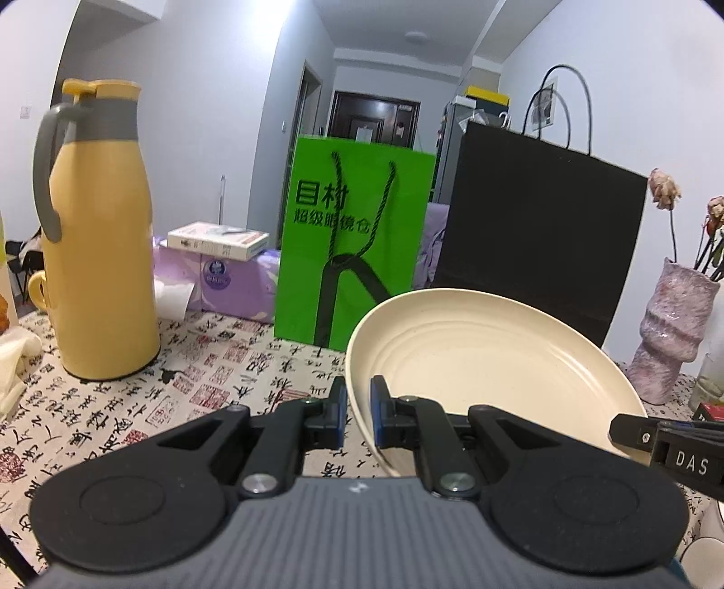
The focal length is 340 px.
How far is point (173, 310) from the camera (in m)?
0.441
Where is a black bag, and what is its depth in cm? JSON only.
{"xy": [544, 221], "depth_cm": 36.2}
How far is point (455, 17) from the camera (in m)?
2.373
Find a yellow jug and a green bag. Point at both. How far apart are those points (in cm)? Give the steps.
Yellow jug: pixel (94, 287), depth ≈ 26.5 cm
Green bag: pixel (358, 199), depth ≈ 39.9 cm
Difference in the image plane ≈ 28.8 cm
Depth difference = 39.9 - 26.5 = 13.4 cm
Distance = √(difference in the image plane² + depth difference²) = √(28.8² + 13.4²) = 31.8 cm
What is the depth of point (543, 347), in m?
0.226
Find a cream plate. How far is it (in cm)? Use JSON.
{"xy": [451, 346], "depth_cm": 22.3}
